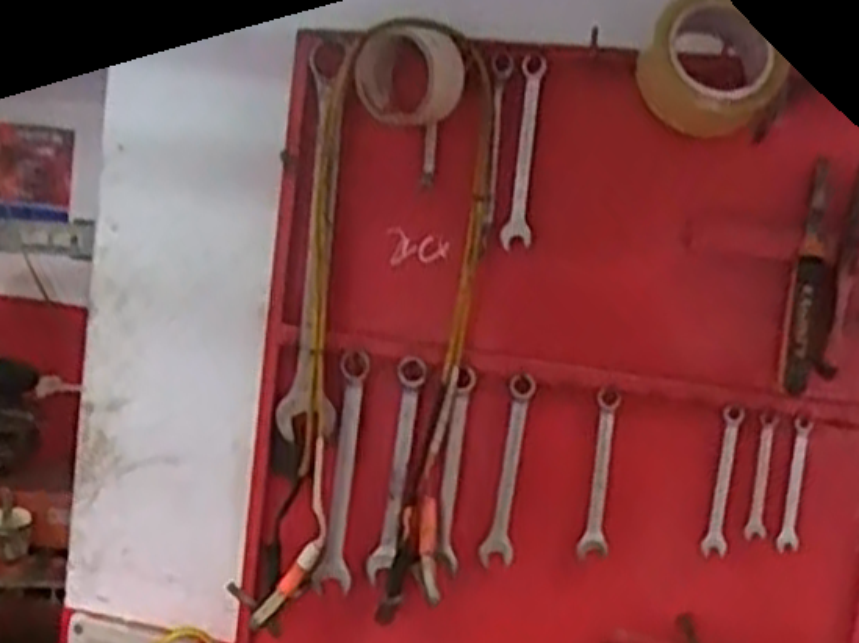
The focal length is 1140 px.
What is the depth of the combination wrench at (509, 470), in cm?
106.0
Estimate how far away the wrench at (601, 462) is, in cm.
103.0
